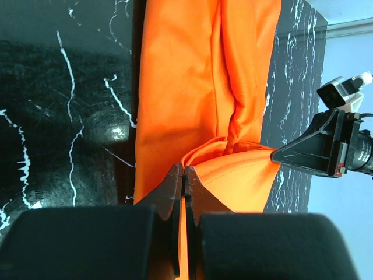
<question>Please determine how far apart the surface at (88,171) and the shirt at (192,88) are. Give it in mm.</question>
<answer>Around 118 mm, point to point.</answer>
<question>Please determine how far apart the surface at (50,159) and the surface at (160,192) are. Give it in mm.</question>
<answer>Around 86 mm, point to point.</answer>
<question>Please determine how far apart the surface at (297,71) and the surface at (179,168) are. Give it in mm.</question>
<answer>Around 428 mm, point to point.</answer>
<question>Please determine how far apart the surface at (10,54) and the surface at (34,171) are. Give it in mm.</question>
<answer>Around 66 mm, point to point.</answer>
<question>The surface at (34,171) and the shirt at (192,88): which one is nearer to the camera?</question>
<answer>The surface at (34,171).</answer>
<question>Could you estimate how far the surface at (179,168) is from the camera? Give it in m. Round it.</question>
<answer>Approximately 0.14 m.</answer>
